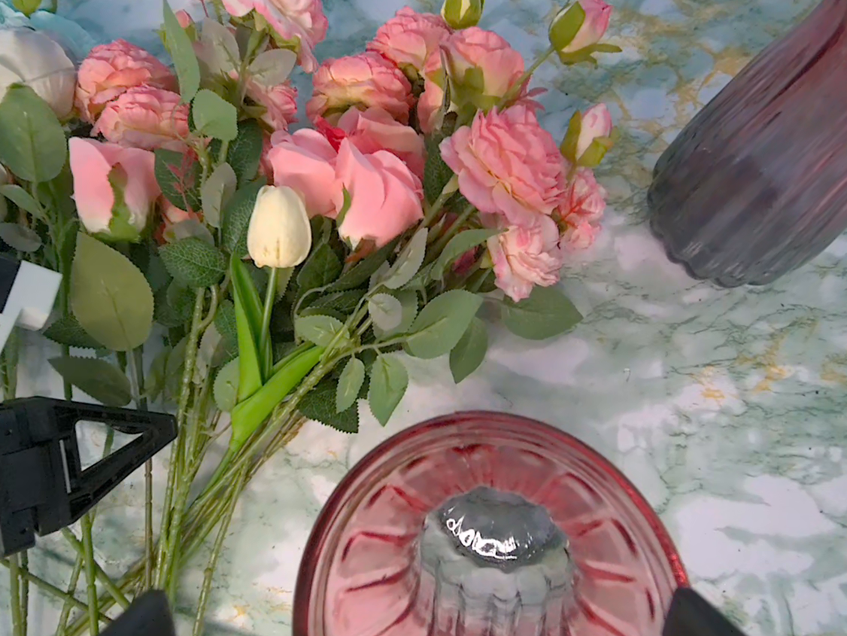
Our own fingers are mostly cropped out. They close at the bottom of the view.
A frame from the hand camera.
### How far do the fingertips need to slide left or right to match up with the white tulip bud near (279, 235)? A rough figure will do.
Left by 0.07 meters

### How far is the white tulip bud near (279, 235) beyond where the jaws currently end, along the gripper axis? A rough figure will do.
Around 0.21 meters

